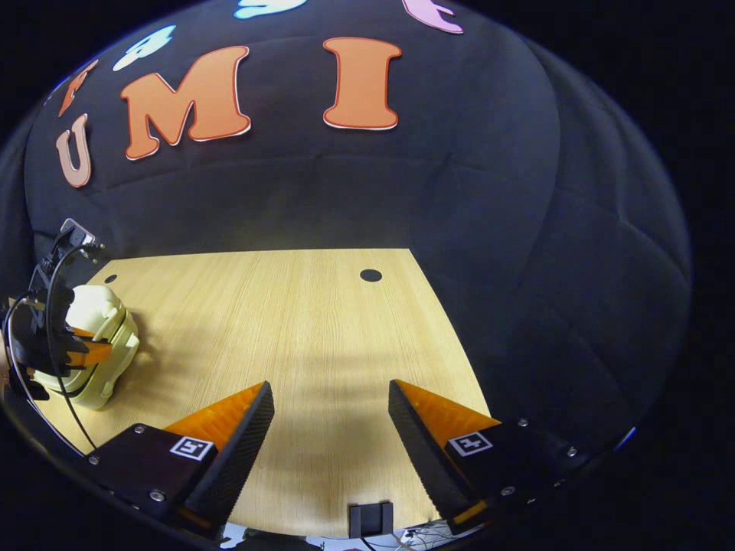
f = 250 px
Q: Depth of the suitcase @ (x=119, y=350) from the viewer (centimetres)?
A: Approximately 26.0 centimetres.
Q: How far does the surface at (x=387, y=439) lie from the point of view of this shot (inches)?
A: Somewhere near 11.1 inches.
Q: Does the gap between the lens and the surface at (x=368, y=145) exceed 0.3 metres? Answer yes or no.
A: Yes
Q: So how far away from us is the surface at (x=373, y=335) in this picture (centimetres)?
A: It's 46.0 centimetres away.
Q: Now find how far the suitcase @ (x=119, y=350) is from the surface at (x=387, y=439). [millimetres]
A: Best guess: 506 millimetres.
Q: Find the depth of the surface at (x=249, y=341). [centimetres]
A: About 41.1 centimetres from the camera.
